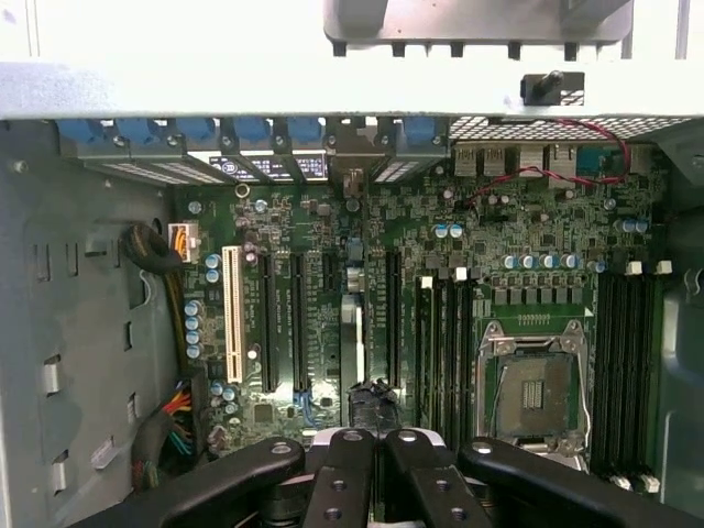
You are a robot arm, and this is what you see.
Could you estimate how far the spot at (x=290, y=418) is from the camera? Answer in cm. 28.7 centimeters
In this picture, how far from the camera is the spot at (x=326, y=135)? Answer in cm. 16.7 centimeters
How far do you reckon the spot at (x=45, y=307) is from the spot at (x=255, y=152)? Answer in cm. 9.7 centimeters
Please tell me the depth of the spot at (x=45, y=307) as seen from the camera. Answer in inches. 6.2 inches
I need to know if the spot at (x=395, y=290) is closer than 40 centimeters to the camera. yes
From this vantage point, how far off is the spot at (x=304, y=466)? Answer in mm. 98 millimeters
